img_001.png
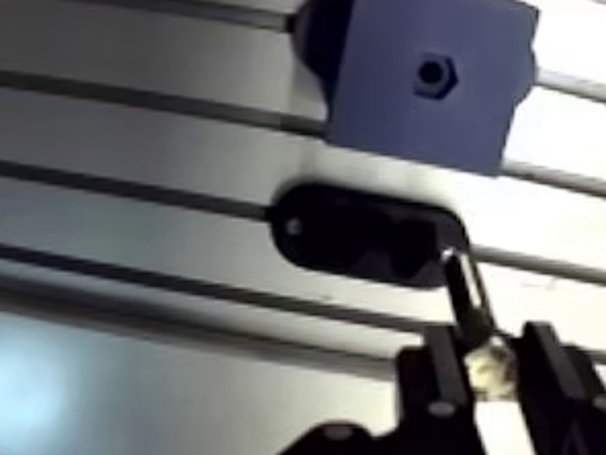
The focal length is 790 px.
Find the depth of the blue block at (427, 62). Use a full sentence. The distance between the camera and the blue block at (427, 62) comes out to 32 centimetres.
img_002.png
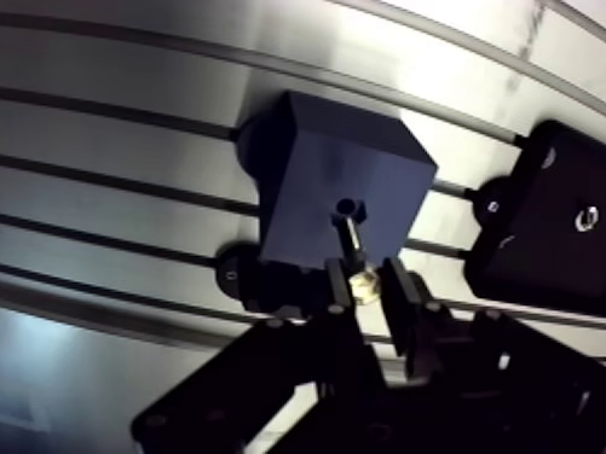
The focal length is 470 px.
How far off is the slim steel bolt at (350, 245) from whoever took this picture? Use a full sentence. The slim steel bolt at (350, 245) has a depth from the camera of 19 centimetres.
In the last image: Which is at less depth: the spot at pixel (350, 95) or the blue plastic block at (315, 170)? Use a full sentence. Of the spot at pixel (350, 95) and the blue plastic block at (315, 170), nearest the camera position is the blue plastic block at (315, 170).
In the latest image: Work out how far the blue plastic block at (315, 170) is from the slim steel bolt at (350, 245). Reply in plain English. Straight-line distance, the blue plastic block at (315, 170) to the slim steel bolt at (350, 245): 5 centimetres.
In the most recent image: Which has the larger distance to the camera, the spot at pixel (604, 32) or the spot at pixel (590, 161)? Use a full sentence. Of the spot at pixel (604, 32) and the spot at pixel (590, 161), the one with the larger depth is the spot at pixel (590, 161).
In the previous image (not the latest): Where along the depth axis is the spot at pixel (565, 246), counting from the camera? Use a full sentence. The distance between the lens and the spot at pixel (565, 246) is 41 centimetres.
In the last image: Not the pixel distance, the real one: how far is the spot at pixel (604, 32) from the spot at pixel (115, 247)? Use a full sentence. A string stretched from the spot at pixel (604, 32) to the spot at pixel (115, 247) would measure 39 centimetres.
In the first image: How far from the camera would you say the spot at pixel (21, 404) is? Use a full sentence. The distance between the lens and the spot at pixel (21, 404) is 45 centimetres.
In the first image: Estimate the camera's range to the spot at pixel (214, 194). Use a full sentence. The spot at pixel (214, 194) lies at roughly 41 centimetres from the camera.
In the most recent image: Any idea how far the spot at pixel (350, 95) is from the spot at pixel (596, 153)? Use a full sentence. The estimated distance from the spot at pixel (596, 153) to the spot at pixel (350, 95) is 20 centimetres.
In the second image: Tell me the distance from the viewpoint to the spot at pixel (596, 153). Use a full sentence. The estimated depth of the spot at pixel (596, 153) from the camera is 30 centimetres.
